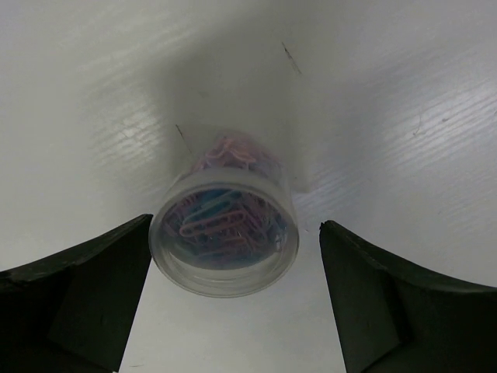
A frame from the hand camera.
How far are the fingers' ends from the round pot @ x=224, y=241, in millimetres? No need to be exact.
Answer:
19 millimetres, roughly.
